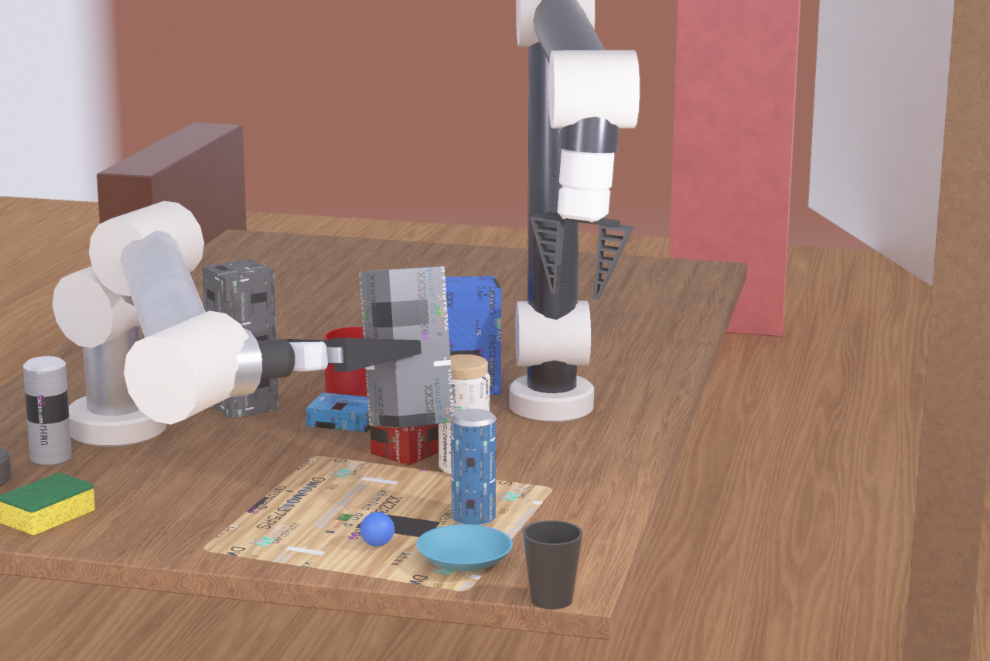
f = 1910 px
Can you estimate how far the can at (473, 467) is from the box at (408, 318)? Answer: Straight line: 20 centimeters.
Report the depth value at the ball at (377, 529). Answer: Estimated at 220 centimeters.
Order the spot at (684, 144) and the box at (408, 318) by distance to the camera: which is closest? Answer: That would be the box at (408, 318).
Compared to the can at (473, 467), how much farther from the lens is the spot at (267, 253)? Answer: Roughly 119 centimeters farther from the camera.
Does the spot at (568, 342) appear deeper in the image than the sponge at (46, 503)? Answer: yes
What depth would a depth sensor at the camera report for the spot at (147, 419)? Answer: It's about 253 centimeters away.
